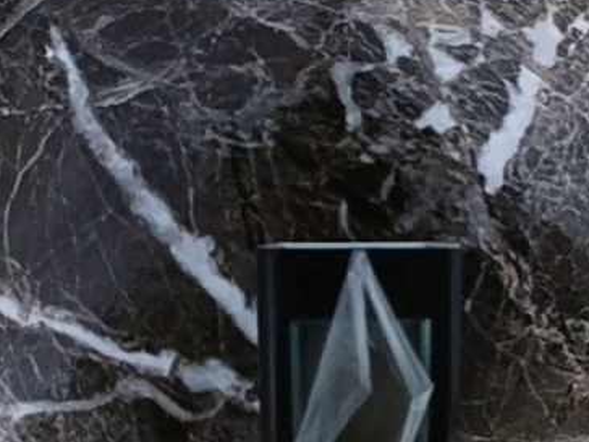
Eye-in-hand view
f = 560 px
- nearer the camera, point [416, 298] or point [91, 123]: point [416, 298]
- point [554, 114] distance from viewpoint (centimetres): 10.0
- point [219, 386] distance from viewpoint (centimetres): 9.8
